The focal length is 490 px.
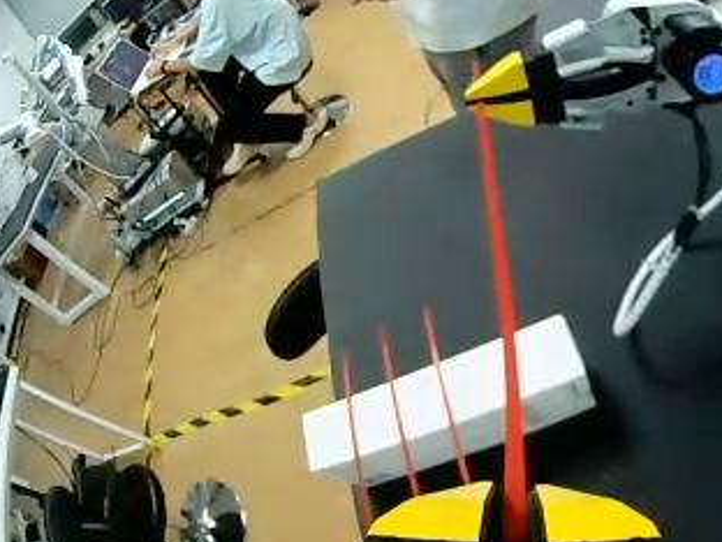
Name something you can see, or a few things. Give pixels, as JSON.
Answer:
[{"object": "red tape", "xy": [505, 288]}]

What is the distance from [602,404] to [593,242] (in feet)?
0.673

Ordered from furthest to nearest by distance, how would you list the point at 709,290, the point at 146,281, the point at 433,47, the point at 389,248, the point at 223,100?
the point at 146,281
the point at 223,100
the point at 433,47
the point at 389,248
the point at 709,290

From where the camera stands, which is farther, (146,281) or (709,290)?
(146,281)

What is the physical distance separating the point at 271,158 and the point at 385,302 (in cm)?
205.1

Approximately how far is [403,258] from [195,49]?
1704mm

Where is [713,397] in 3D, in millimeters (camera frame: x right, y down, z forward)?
(341, 131, 382)

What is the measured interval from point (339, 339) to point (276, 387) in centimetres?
115.3

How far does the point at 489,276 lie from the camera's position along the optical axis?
59.4cm

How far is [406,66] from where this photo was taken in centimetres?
244.4

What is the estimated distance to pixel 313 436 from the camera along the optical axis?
47.5 cm

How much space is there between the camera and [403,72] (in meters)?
2.413

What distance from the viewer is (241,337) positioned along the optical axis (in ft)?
6.446

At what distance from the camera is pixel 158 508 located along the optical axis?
1276 mm

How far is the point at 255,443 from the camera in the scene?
166.2cm

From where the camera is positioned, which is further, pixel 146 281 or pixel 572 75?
pixel 146 281

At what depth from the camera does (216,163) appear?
2.666 meters

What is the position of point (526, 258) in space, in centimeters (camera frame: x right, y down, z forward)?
(20.3, -1.6, 58.1)
